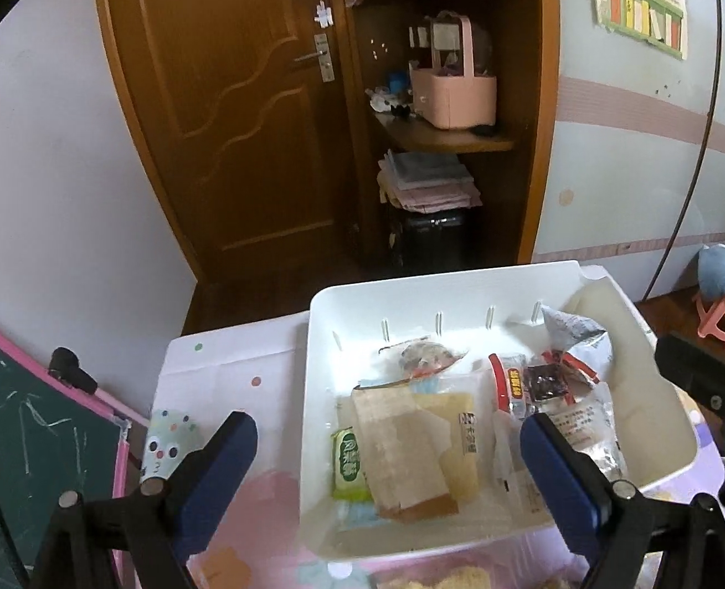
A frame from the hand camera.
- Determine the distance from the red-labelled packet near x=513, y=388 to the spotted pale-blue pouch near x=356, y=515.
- ~183mm
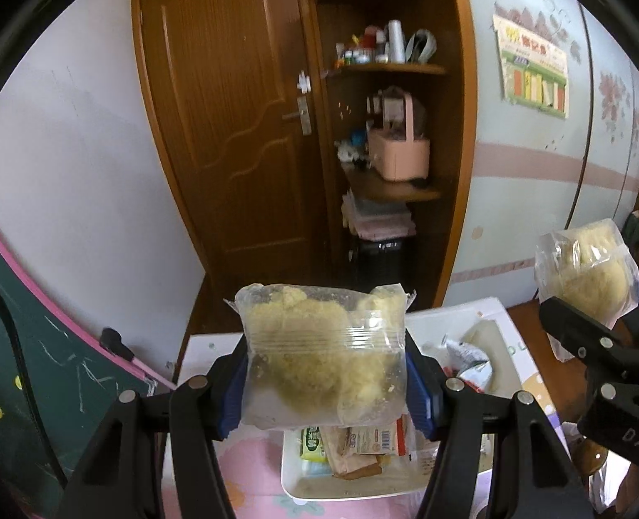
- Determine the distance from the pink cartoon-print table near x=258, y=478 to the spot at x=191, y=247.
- ~1433mm
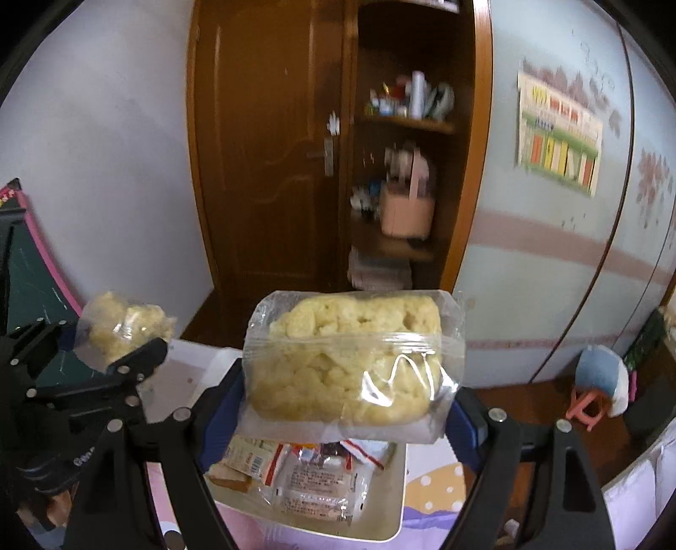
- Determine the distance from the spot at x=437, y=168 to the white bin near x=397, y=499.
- ~878mm
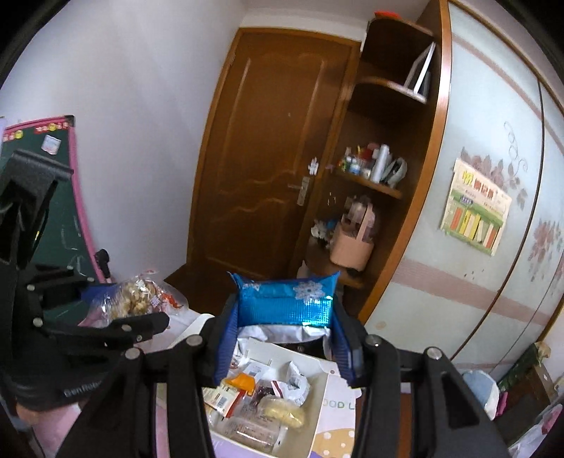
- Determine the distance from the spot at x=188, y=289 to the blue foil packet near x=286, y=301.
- ~1693mm
